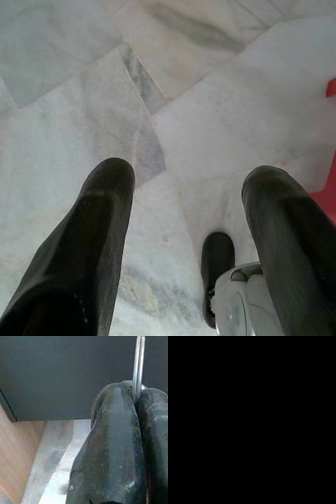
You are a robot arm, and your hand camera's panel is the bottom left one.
Prompt: What is the distance between the camera and pixel (x=71, y=474)? (in cm)
Response: 6.3

Prompt: In terms of distance from the camera, does pixel (x=11, y=495) exceed pixel (x=44, y=448)? True or false?
Response: false

Prompt: Depth check: which is nearer the camera, pixel (x=21, y=442) or pixel (x=153, y=410)?
Response: pixel (x=153, y=410)

Prompt: Which lies at a shorter distance from the camera: pixel (x=161, y=403) or pixel (x=67, y=421)?
Response: pixel (x=161, y=403)

